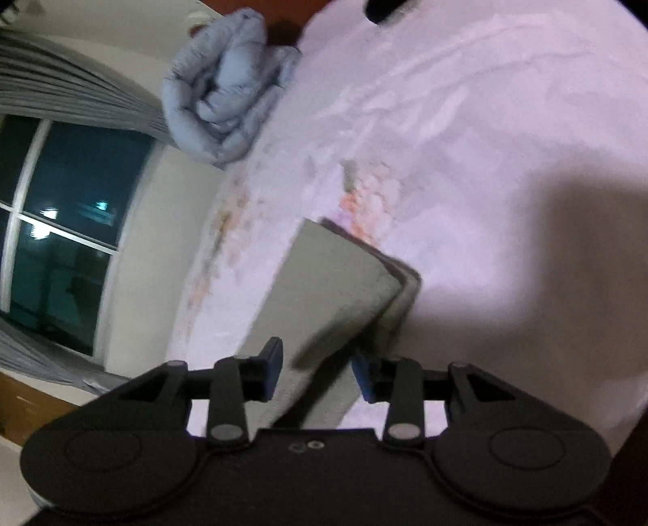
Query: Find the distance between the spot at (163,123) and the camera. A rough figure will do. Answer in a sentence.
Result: The spot at (163,123) appears at a camera distance of 1379 mm.
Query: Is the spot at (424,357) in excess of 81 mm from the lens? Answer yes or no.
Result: Yes.
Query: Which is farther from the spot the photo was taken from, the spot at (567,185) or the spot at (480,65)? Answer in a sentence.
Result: Looking at the spot at (567,185) and the spot at (480,65), the one further back is the spot at (480,65).
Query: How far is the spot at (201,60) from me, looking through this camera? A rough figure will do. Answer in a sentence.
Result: From the lens, the spot at (201,60) is about 619 mm away.
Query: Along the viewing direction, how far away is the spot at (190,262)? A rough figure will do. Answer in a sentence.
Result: Judging by eye, the spot at (190,262) is 1724 mm from the camera.
